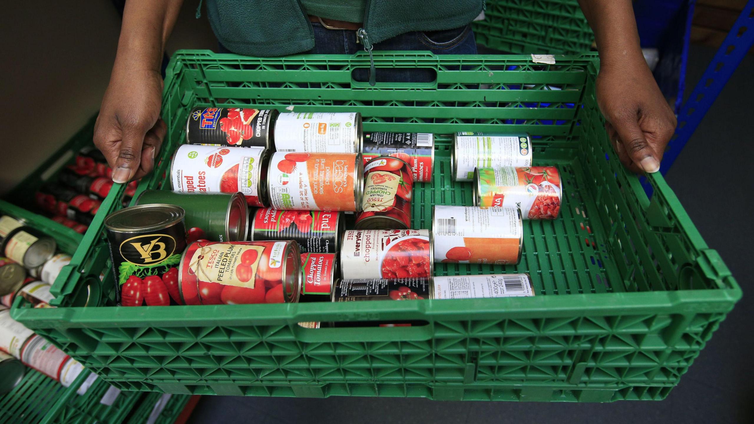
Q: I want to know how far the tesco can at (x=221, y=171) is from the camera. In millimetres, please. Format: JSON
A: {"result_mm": 571}
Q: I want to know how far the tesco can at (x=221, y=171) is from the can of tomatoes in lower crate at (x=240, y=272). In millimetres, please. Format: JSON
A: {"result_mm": 166}
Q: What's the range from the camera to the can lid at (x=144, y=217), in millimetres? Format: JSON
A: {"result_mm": 493}
